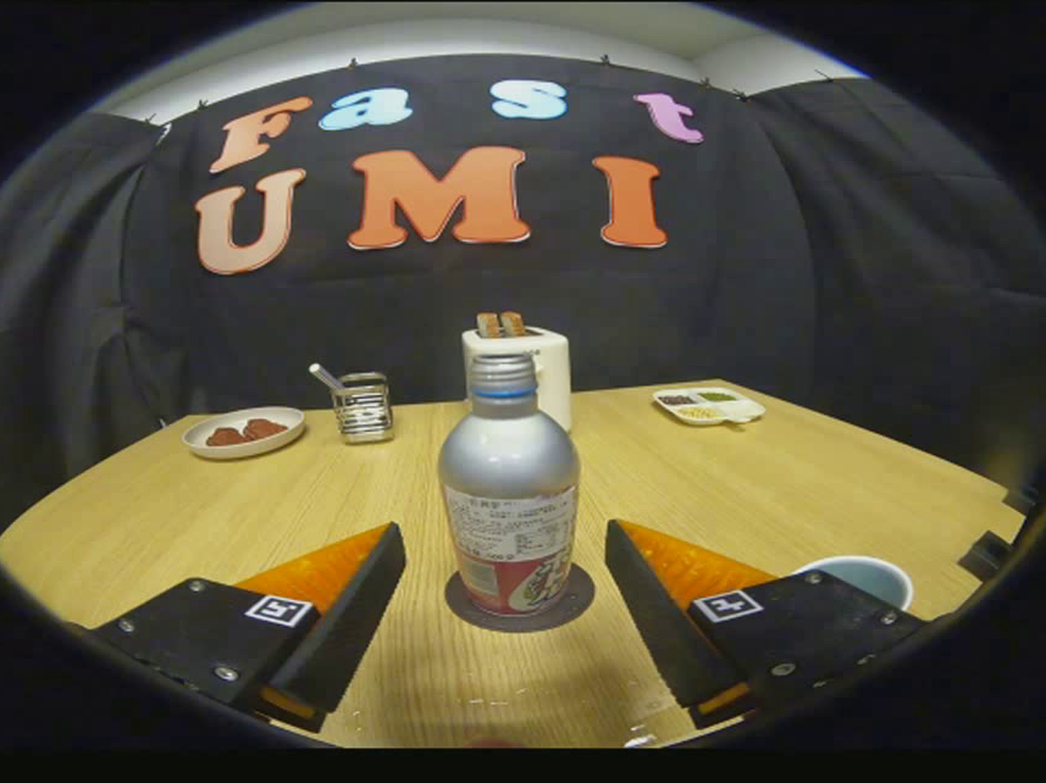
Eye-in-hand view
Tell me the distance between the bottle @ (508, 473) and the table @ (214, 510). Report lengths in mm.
340mm.
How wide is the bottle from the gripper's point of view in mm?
62mm.
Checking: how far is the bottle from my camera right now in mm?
163mm.
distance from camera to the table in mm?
317mm.
